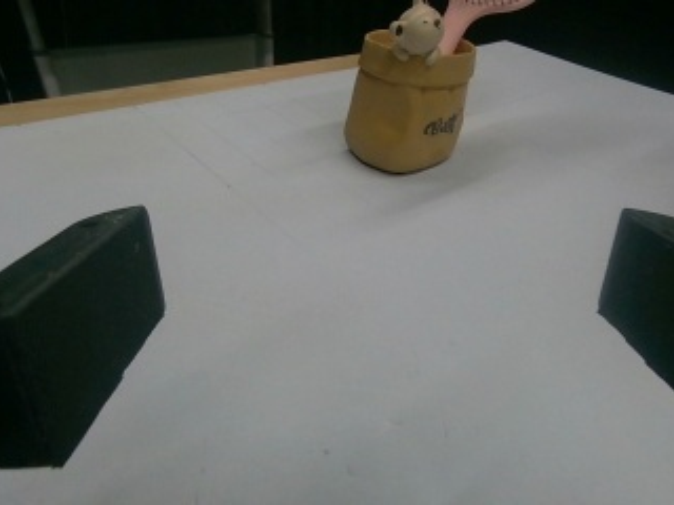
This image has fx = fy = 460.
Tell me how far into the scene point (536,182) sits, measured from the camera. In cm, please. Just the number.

32

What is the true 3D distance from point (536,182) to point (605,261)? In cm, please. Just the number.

9

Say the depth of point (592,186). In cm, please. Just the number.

32

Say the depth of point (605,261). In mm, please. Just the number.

246

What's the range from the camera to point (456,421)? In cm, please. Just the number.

16

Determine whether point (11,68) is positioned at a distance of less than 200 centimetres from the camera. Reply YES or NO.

YES

